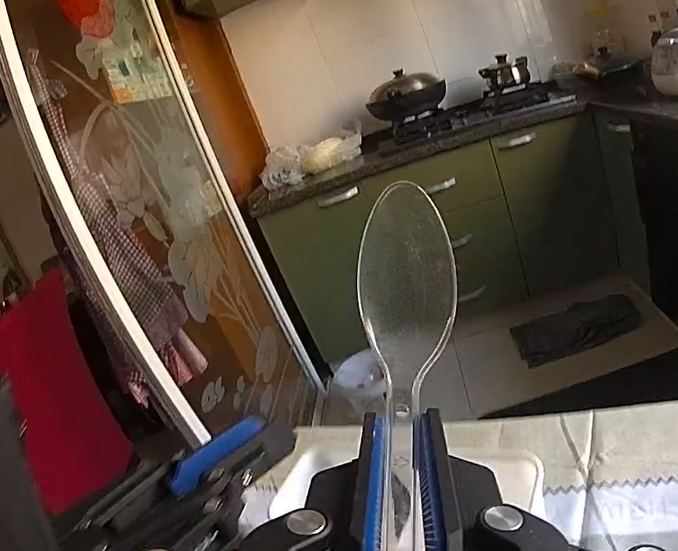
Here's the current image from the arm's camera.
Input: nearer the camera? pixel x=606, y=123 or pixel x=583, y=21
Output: Pixel x=606, y=123.
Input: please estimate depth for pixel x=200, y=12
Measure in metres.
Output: 1.71 metres.
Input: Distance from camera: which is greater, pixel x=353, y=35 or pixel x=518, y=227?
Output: Pixel x=353, y=35.
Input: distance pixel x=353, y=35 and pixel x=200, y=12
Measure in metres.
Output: 0.67 metres.
